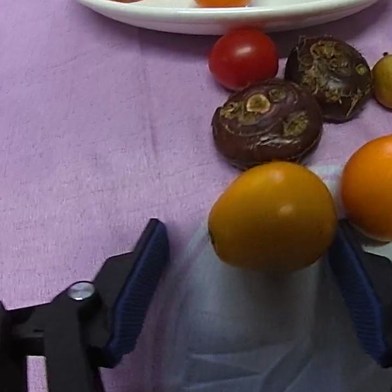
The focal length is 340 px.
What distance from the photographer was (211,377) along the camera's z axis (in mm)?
106

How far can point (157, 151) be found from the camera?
143 mm

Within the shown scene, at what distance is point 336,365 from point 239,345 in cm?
3.5

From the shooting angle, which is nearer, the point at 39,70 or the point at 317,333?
the point at 317,333

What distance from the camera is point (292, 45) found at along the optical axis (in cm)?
15.7

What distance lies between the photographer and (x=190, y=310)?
0.117 meters

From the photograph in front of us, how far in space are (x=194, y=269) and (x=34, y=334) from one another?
0.210 feet

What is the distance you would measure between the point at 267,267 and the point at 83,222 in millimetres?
78

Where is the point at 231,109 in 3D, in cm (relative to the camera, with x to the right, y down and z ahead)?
(1.4, -3.3, 12.5)

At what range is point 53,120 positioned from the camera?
0.518ft

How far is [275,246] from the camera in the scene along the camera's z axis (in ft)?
0.312

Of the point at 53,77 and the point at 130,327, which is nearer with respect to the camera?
the point at 130,327

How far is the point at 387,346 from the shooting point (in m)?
0.061

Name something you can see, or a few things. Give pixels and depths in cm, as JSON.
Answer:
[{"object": "yellow-orange fruit", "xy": [272, 214], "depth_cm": 9.4}, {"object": "orange fruit", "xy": [391, 187], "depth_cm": 9.0}]

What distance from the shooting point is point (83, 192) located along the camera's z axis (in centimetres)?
14.0

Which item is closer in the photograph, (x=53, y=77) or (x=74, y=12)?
(x=53, y=77)

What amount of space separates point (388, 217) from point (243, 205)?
0.047m

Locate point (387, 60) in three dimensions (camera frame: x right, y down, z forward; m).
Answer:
(0.086, -0.060, 0.124)
